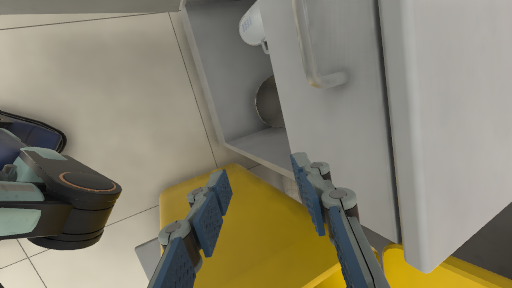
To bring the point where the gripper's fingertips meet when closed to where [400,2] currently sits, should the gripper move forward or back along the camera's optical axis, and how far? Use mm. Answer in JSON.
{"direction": "back", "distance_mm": 40}

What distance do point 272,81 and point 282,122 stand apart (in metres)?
0.14

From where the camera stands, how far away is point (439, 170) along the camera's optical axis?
0.522 ft

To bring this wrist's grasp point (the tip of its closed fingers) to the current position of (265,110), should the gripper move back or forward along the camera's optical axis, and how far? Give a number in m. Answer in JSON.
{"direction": "forward", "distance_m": 0.610}

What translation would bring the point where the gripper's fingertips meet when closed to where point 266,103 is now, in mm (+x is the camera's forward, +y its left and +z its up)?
(608, -34, 174)

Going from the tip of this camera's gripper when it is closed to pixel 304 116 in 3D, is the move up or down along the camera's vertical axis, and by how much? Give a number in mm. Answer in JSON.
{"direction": "up", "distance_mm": 64}

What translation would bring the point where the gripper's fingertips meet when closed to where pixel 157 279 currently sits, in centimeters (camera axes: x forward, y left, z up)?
(-8.5, 4.0, -1.9)

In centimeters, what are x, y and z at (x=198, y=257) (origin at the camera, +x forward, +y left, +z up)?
(11.7, 3.1, -6.0)

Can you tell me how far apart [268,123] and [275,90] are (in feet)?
0.46

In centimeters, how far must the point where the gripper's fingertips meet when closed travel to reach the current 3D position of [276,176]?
79.7

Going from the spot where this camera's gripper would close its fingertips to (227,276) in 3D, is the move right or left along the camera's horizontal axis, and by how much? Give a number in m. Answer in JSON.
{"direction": "left", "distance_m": 0.046}

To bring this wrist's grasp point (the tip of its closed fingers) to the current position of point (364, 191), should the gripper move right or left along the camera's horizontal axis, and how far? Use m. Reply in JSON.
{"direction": "right", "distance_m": 0.100}

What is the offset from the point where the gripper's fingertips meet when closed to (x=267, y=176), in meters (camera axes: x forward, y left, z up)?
(0.766, -0.045, -0.106)

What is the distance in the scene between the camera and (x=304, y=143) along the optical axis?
27.4cm

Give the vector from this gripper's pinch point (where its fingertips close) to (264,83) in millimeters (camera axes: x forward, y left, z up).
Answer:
(550, -24, 229)

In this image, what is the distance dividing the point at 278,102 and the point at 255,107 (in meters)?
0.13

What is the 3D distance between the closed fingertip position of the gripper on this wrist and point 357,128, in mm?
99

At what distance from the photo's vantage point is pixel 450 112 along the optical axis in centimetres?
15.5

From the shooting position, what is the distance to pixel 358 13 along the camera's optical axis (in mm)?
157

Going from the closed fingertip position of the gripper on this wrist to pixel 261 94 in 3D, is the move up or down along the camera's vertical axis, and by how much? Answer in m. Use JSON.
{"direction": "up", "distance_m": 0.203}
